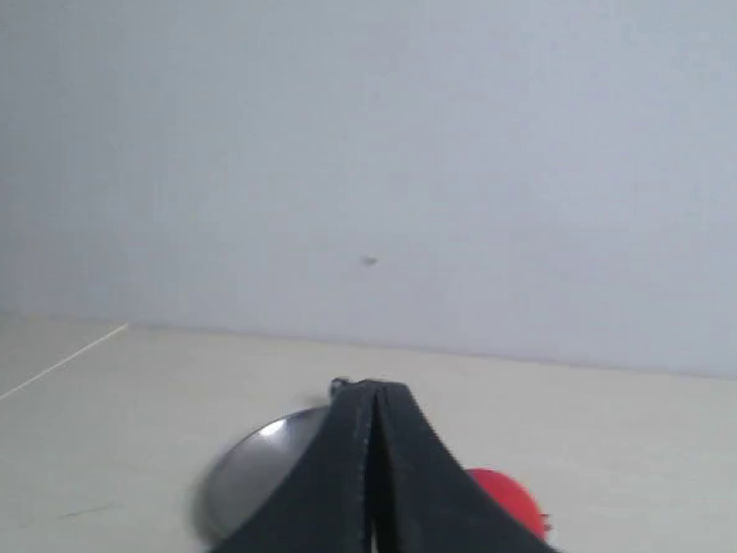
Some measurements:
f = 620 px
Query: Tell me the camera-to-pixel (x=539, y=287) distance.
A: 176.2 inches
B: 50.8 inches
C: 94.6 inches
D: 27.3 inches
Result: D
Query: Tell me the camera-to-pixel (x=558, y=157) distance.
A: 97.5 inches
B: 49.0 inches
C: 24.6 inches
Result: C
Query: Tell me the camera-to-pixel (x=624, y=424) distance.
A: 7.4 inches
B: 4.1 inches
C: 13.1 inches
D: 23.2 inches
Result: D
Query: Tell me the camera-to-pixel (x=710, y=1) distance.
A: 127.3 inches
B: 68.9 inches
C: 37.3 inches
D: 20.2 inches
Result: D
